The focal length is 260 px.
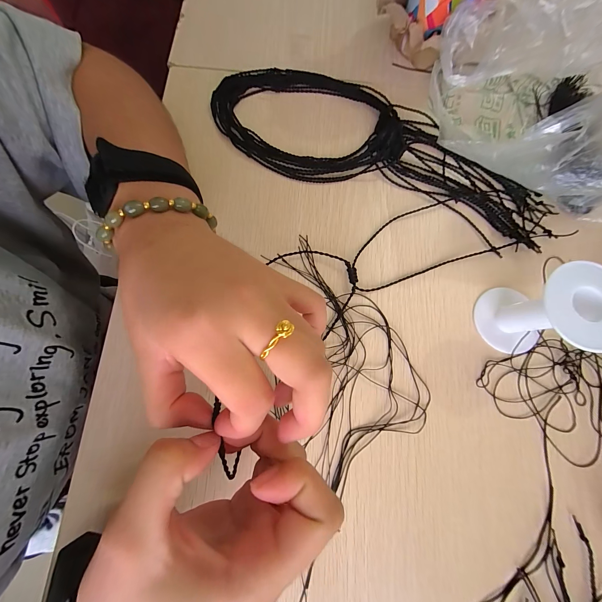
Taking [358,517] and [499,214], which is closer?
[358,517]

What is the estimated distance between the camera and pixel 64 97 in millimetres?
186

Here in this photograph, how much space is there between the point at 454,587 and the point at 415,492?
63 millimetres

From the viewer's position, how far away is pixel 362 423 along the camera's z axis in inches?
8.08

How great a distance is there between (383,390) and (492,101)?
31.9 cm

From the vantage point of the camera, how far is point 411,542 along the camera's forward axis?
0.189 meters

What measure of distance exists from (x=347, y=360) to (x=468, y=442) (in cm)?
11.4

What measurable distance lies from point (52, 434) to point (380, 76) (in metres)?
0.471

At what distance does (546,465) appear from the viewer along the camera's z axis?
0.203 metres

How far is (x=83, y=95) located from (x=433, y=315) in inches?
12.74

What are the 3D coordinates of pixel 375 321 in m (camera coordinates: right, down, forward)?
(0.064, 0.018, 0.224)

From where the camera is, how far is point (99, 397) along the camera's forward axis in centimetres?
20.5

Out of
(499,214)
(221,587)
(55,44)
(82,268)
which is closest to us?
(221,587)

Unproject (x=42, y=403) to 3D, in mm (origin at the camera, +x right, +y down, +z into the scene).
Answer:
(-186, 74, 186)

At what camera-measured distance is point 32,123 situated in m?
0.174

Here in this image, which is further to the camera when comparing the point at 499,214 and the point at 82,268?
the point at 82,268

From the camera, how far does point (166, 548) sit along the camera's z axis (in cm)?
10.1

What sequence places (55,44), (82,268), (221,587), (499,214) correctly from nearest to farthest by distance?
(221,587)
(55,44)
(499,214)
(82,268)

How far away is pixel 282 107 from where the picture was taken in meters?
0.272

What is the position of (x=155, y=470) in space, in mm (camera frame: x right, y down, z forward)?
(-58, 67, 103)

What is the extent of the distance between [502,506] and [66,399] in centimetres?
34.8

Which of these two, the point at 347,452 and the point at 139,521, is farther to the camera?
the point at 347,452

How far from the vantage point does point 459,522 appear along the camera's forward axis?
0.193 metres
